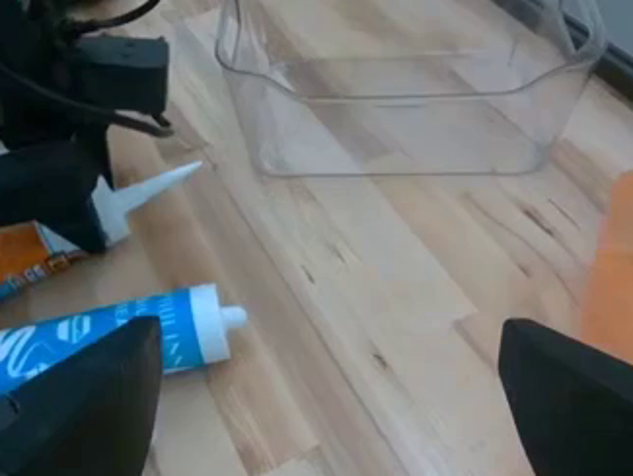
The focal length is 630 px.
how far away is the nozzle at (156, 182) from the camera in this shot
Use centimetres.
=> 47.7 centimetres
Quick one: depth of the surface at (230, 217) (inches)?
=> 18.6 inches
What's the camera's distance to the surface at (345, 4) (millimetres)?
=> 640 millimetres
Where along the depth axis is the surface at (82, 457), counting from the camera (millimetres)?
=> 72 millimetres
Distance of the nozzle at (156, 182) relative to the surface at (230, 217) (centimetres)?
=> 6.4 centimetres
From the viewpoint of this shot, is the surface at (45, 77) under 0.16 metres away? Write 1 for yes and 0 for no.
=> 0
